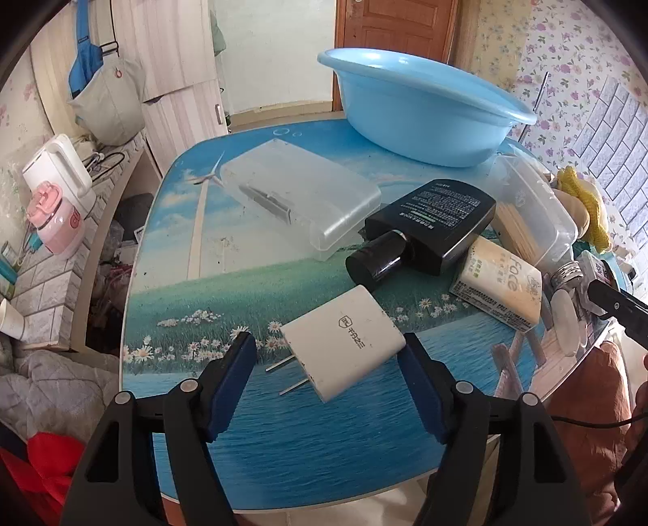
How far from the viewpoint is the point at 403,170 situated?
217mm

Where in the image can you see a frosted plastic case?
[299, 198]

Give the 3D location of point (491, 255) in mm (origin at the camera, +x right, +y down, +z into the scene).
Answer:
(106, -10, 133)

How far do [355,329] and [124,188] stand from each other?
2.598ft

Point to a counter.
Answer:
[52,259]

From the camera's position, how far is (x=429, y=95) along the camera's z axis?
14.2 centimetres

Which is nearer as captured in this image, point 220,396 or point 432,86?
point 220,396

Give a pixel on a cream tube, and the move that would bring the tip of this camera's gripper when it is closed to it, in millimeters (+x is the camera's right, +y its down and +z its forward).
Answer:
[499, 283], offset (103, -27, -10)

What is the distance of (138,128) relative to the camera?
55.8cm

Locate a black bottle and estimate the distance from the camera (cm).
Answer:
[429, 226], 13.9 cm

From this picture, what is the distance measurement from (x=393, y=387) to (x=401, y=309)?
45 millimetres

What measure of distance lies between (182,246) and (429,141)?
0.23m

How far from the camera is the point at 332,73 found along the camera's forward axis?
1.23 meters

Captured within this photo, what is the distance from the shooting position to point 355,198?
0.487 ft

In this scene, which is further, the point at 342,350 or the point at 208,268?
the point at 208,268

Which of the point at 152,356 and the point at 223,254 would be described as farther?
the point at 223,254

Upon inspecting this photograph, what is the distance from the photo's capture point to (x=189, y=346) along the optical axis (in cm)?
12.3

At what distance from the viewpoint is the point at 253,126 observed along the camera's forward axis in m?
1.34

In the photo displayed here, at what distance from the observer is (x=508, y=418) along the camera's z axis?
0.06 meters

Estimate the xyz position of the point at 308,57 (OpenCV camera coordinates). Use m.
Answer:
(-0.107, -1.305, 1.100)

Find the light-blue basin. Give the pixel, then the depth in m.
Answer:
[421, 105], 0.156 m

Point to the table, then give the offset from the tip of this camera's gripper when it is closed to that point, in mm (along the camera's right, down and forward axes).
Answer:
(283, 437), offset (-20, 45, -31)

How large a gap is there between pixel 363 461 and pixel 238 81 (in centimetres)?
169.6
